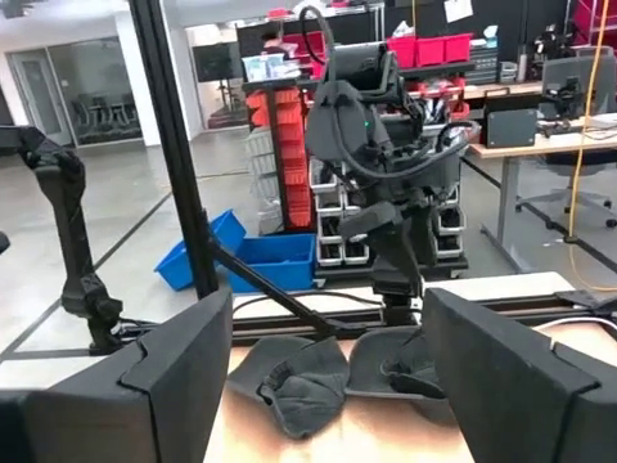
depth of the point at (418,80)
I need it in feet. 7 feet
Guess how far the point at (30,304) is from the lens. I need it in feet. 9 feet
What's the as-the-crow-flies distance from the point at (368,90) to the point at (613,216) (feet)? 11 feet
Do you think the point at (360,445) or the point at (571,144) is closer to the camera? the point at (360,445)
